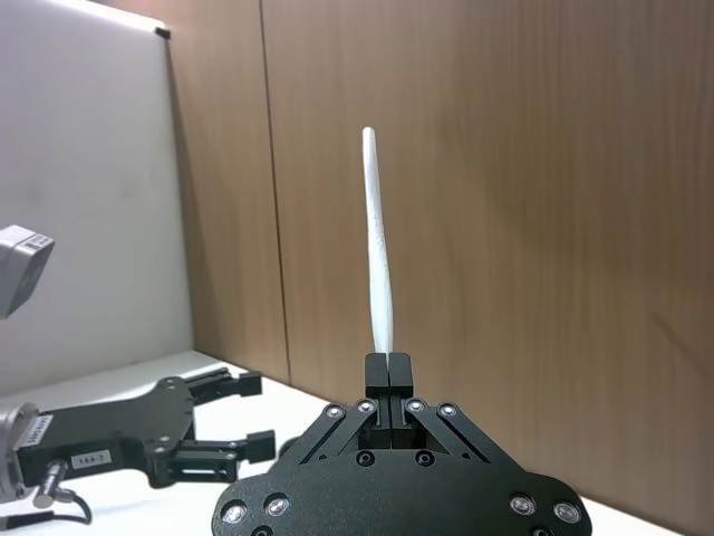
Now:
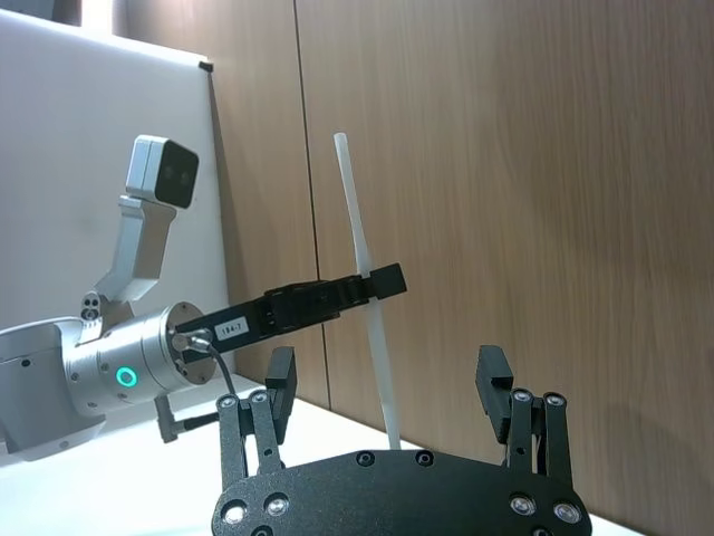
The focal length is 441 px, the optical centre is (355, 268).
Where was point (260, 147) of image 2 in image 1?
[221, 121]
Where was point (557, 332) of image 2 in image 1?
[504, 314]
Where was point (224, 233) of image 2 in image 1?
[183, 208]
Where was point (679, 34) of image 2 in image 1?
[623, 42]
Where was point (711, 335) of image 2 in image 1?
[635, 320]
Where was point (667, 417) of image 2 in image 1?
[596, 391]
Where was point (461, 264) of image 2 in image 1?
[418, 247]
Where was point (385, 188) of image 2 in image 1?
[347, 170]
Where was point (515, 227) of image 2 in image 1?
[470, 214]
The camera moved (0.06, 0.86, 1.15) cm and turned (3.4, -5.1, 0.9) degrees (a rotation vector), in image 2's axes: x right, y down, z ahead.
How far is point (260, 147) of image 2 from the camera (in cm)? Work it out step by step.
In image 1: (221, 121)
Lens distortion: small
Without the rotation = (221, 121) rotated by (-3.4, 5.1, -0.9) degrees = (263, 154)
Disparity in y = 154 − 147 = 7 px, too small to triangulate
Depth ≈ 70.9 cm
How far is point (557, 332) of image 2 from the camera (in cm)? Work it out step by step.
In image 1: (504, 314)
Lens distortion: small
Without the rotation = (504, 314) rotated by (-3.4, 5.1, -0.9) degrees = (552, 340)
Disparity in y = 340 − 332 = 8 px, too small to triangulate
Depth ≈ 35.6 cm
